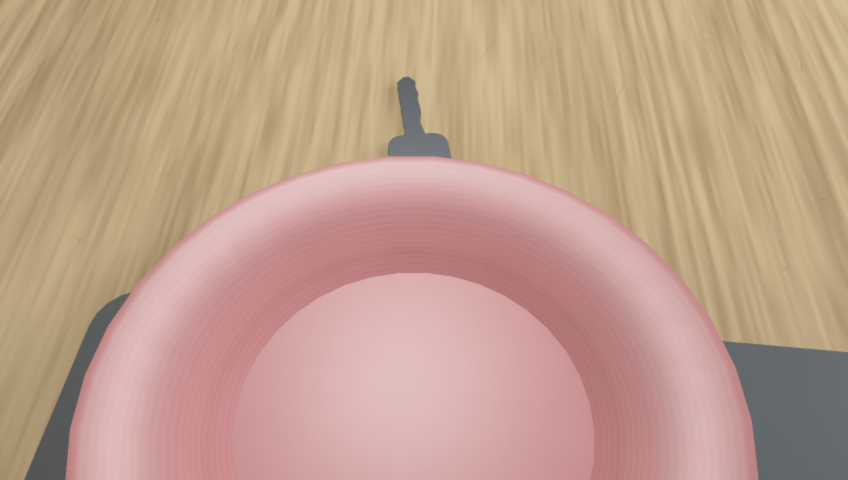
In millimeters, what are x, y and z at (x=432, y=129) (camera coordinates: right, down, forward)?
(3, -41, 288)

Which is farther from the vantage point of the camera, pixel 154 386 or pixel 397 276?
pixel 397 276

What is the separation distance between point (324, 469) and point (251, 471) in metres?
0.02

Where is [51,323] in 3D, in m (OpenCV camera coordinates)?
(-0.113, 0.025, 0.233)

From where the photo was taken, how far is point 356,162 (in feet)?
0.82

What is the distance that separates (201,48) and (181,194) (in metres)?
0.08

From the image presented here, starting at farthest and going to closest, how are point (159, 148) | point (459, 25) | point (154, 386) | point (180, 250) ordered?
point (459, 25)
point (159, 148)
point (180, 250)
point (154, 386)

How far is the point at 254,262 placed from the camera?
0.23 m

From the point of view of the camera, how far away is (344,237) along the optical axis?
0.24 m

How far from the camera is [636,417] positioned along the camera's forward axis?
0.21m

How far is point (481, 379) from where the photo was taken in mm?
218

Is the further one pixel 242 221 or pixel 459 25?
pixel 459 25

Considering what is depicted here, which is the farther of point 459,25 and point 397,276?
point 459,25

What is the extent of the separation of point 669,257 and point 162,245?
6.56 inches

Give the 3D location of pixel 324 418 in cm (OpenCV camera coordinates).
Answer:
(-2.7, 4.9, 21.0)

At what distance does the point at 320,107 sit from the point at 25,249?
0.11m

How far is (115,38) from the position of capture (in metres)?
0.32

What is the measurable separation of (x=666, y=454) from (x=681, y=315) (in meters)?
0.04

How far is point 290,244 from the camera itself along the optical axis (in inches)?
9.34

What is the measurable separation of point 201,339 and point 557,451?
10.3cm

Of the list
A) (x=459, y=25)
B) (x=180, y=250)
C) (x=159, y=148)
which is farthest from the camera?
(x=459, y=25)

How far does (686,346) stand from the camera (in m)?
0.21

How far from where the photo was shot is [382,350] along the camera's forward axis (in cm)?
22.3
